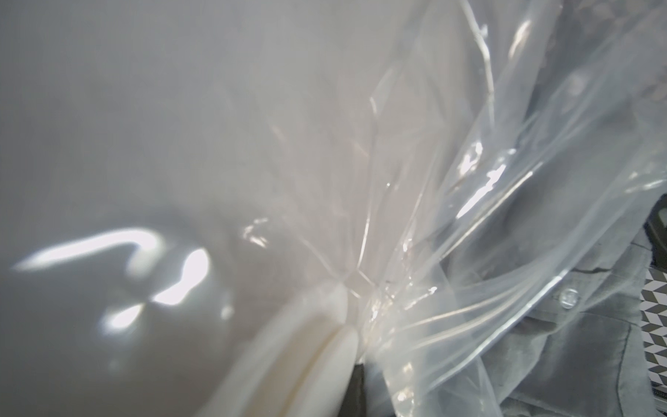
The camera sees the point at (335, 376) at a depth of 8.1 centimeters.
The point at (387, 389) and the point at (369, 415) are 1.1 centimeters apart.
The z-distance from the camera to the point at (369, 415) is 6.5 centimeters.
